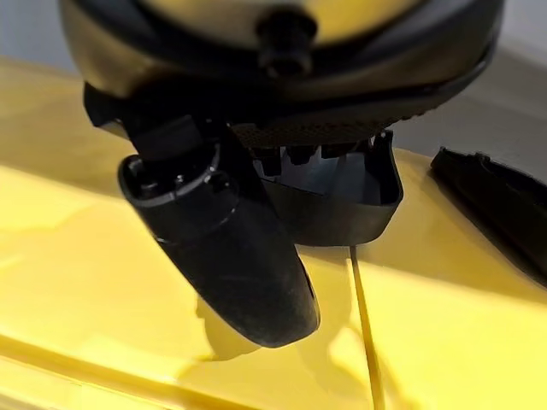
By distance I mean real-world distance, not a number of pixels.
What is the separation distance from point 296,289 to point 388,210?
0.322 ft

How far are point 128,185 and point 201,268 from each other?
25 millimetres

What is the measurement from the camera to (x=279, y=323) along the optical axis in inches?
3.19

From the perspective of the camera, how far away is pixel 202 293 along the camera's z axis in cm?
7.0

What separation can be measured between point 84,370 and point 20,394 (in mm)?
19

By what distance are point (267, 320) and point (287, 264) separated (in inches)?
0.73

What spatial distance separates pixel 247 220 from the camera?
0.07 meters

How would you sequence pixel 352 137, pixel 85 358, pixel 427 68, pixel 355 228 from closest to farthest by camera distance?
pixel 427 68 → pixel 352 137 → pixel 85 358 → pixel 355 228

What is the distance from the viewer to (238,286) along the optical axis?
2.67 inches

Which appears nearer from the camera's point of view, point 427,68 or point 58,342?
point 427,68

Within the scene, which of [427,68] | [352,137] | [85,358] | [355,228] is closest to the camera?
[427,68]

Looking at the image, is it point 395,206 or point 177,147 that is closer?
point 177,147

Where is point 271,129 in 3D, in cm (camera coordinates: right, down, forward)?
(0.0, -2.1, 6.4)

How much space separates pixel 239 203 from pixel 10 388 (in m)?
0.11

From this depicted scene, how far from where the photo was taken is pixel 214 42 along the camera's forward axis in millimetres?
46

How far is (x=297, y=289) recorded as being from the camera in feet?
0.27

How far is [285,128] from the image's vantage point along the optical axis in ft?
0.21

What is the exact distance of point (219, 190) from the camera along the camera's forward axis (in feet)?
0.19

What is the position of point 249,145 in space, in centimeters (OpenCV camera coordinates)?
(-0.6, -1.9, 7.2)

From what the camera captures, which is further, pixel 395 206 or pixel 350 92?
pixel 395 206

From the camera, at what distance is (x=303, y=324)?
0.09 metres

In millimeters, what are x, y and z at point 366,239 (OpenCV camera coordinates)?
(58, 16, 159)

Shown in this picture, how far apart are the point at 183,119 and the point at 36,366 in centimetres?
11.4
